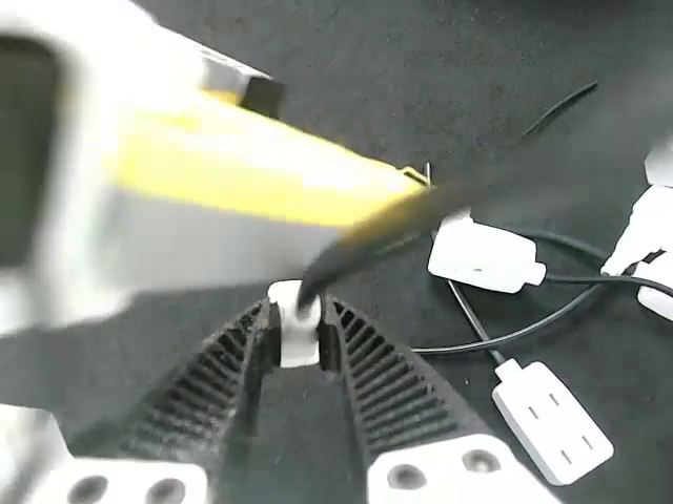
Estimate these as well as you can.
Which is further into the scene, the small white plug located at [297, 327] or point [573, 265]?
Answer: point [573, 265]
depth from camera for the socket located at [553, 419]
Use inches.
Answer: 8.7 in
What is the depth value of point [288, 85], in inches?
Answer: 13.2 in
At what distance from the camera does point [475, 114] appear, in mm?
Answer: 315 mm
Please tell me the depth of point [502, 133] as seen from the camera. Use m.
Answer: 0.307 m
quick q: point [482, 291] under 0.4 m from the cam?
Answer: yep
